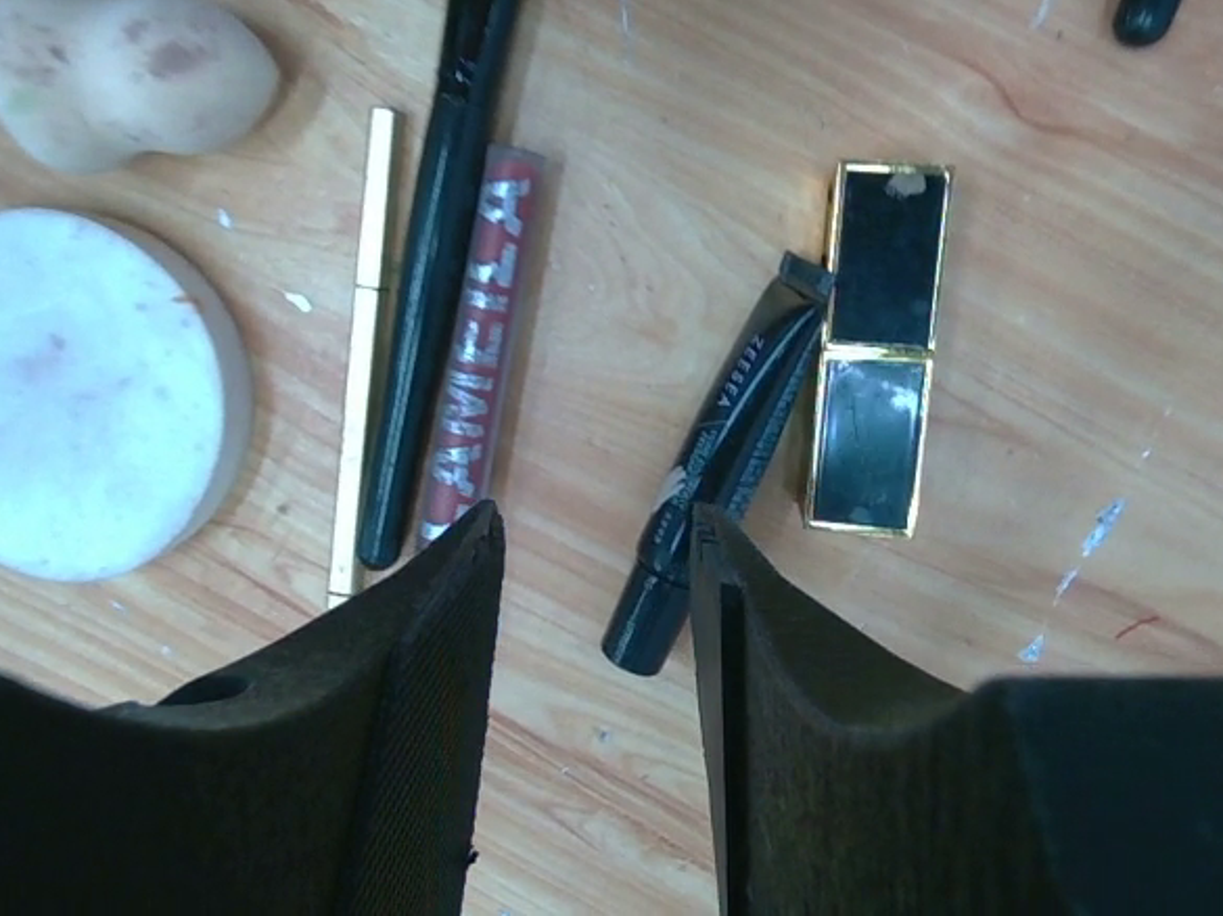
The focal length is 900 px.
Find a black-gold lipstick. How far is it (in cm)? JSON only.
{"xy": [872, 362], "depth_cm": 17.9}
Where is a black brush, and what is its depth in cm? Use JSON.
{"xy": [437, 268], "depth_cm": 19.6}
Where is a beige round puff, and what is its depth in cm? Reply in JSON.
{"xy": [51, 394], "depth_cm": 20.9}
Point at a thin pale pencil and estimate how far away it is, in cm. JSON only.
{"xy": [364, 352], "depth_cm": 20.6}
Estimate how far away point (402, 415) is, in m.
0.202
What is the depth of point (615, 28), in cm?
19.6
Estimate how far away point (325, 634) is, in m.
0.091
